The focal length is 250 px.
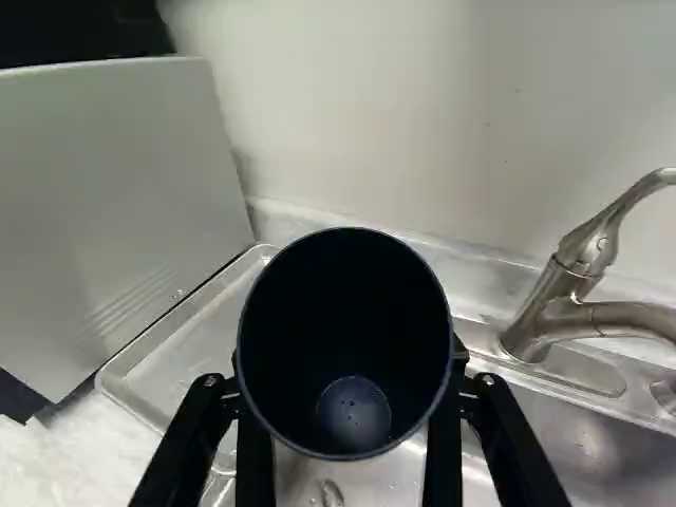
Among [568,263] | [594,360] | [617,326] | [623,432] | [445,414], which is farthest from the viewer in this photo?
[594,360]

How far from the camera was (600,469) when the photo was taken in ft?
0.914

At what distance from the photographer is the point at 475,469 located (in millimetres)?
258

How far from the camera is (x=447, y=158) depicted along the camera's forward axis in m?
0.348

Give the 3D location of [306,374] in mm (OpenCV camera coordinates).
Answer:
(-27, 72, 163)

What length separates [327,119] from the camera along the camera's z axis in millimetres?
380

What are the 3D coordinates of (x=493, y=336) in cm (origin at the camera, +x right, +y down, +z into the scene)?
(21.3, 10.7, 36.8)

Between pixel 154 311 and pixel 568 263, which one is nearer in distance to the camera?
pixel 568 263

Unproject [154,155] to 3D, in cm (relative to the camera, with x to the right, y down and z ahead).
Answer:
(-22.9, -12.7, 29.5)

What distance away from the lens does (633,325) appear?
190 mm

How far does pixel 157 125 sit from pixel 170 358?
293 millimetres

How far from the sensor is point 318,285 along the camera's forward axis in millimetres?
137

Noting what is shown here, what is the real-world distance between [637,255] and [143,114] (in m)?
0.633

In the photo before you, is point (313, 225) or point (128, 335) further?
point (313, 225)

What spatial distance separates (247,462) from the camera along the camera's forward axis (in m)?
0.087

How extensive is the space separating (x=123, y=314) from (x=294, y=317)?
0.302 m

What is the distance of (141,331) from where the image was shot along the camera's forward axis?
0.332 meters

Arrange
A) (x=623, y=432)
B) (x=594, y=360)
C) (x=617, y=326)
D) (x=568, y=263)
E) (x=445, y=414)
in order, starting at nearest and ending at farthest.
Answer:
(x=445, y=414) < (x=617, y=326) < (x=568, y=263) < (x=623, y=432) < (x=594, y=360)

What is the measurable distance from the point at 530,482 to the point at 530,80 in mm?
361

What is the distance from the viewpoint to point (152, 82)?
0.272 m

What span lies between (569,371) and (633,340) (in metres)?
0.133

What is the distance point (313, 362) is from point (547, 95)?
36.5 cm

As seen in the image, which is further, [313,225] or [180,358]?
[313,225]
